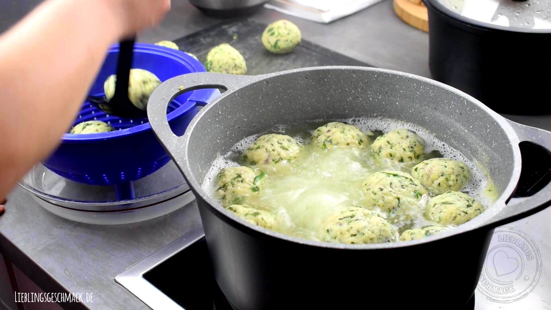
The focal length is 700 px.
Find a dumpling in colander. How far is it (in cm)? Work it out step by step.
Location: (135, 86)
Endpoints: (103, 88), (158, 85)
Size in pixels = sqrt((158 - 103)^2 + (88 - 85)^2) = 55 px
Physical size ≈ 5.7 cm
Depth = focal length * physical size / size in pixels = 700 * 5.7 / 55 = 72.5 cm
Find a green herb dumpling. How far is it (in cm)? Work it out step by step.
Location: (357, 227)
Endpoints: (321, 226), (395, 229)
Size in pixels = sqrt((395 - 321)^2 + (229 - 226)^2) = 74 px
Physical size ≈ 6.0 cm
Depth = focal length * physical size / size in pixels = 700 * 6.0 / 74 = 56.8 cm
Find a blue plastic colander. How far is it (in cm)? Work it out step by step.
Location: (129, 134)
Endpoints: (76, 180), (192, 58)
Size in pixels = sqrt((192 - 76)^2 + (180 - 58)^2) = 168 px
Physical size ≈ 16.7 cm
Depth = focal length * physical size / size in pixels = 700 * 16.7 / 168 = 69.6 cm
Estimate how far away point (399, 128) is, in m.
0.689
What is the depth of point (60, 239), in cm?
69.3
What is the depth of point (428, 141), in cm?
68.1
